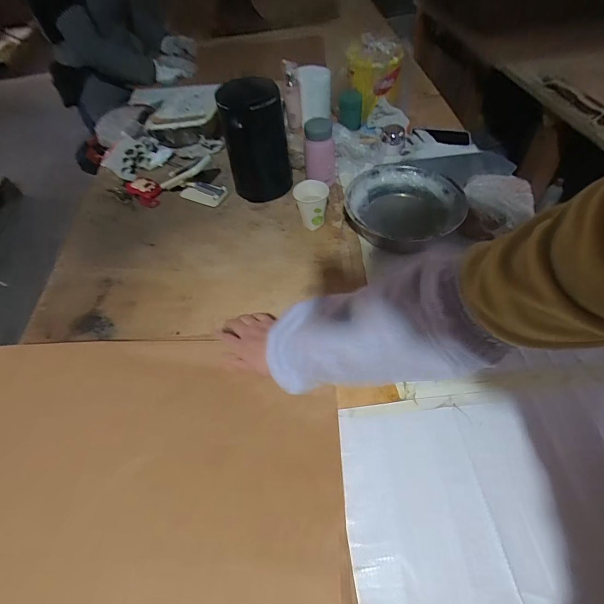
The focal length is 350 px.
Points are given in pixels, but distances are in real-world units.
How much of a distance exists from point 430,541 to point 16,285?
207.9cm

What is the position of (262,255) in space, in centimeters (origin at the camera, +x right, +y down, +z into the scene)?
(-8.3, -9.7, 73.6)

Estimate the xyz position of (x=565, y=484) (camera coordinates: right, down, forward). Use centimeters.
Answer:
(33.7, 23.3, 44.8)

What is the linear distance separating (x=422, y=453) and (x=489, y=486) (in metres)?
0.088

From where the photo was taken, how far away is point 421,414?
0.511m

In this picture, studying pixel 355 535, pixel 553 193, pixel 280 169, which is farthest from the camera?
pixel 553 193

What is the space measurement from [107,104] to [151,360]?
50.45 inches

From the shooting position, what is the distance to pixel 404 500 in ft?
1.490

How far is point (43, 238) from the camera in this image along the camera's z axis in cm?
169.2

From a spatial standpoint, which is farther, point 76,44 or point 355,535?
point 76,44

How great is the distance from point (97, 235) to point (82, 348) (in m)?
0.325

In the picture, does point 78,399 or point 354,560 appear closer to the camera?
point 354,560

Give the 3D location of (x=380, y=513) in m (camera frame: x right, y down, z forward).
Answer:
(0.100, 0.270, 0.448)

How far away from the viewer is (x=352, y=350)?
39.6cm

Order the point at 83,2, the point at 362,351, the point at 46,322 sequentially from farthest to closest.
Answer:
1. the point at 83,2
2. the point at 46,322
3. the point at 362,351

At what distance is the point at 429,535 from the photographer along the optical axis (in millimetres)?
429

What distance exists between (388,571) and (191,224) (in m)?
0.721

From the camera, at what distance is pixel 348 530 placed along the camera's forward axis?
43.9cm

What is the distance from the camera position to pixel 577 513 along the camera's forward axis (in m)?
0.431

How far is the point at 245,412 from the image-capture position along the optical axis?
494mm

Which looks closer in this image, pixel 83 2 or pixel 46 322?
pixel 46 322

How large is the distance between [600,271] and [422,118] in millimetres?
1022

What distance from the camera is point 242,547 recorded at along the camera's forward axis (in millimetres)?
390
